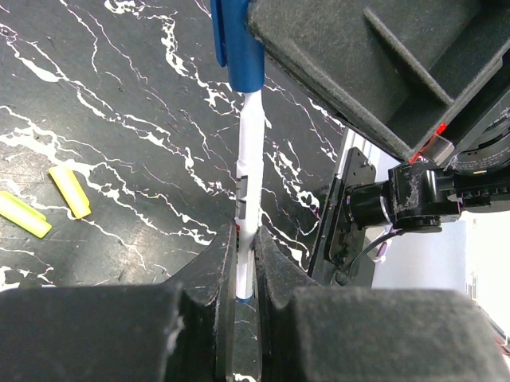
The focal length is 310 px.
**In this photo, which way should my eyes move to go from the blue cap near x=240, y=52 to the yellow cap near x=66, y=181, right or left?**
left

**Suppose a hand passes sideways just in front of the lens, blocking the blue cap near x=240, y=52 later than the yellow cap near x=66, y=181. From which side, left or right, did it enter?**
left

